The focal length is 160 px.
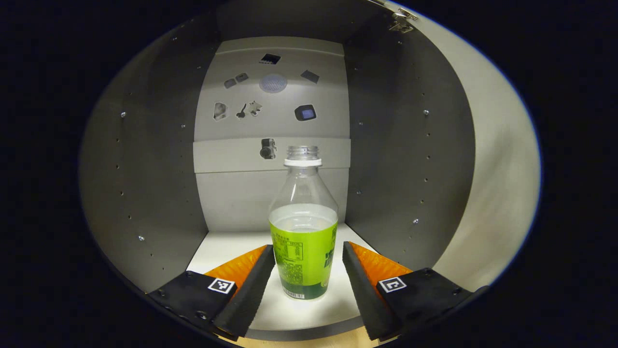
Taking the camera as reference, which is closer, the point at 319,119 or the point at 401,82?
the point at 401,82

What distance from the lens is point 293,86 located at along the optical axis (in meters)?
0.304

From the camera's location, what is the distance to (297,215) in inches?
4.63

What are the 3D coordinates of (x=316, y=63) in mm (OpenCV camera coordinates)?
(21, -341, 303)

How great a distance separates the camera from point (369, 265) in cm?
9.6

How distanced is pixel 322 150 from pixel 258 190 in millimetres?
169

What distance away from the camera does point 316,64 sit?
0.304 meters

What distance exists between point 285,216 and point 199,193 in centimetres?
28.5

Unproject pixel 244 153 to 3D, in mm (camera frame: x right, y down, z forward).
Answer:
(-130, -52, 292)

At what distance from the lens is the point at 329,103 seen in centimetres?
33.0

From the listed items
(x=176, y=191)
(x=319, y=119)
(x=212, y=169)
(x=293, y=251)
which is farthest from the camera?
(x=319, y=119)

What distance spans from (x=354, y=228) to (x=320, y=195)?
0.838 feet

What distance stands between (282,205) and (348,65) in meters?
0.424

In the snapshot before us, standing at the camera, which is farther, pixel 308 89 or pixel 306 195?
pixel 308 89

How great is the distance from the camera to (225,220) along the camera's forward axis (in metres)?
0.314

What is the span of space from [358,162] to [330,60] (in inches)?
13.19

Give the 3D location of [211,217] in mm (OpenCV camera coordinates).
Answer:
(-230, 112, 304)

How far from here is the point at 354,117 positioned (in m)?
0.319

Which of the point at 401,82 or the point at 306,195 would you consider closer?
the point at 306,195

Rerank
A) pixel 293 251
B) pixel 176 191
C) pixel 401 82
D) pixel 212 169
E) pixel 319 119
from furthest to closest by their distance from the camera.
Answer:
pixel 319 119, pixel 212 169, pixel 176 191, pixel 401 82, pixel 293 251

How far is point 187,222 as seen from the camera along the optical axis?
0.715 feet

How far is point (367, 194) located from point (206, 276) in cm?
29.3

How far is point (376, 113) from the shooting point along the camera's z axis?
9.43 inches
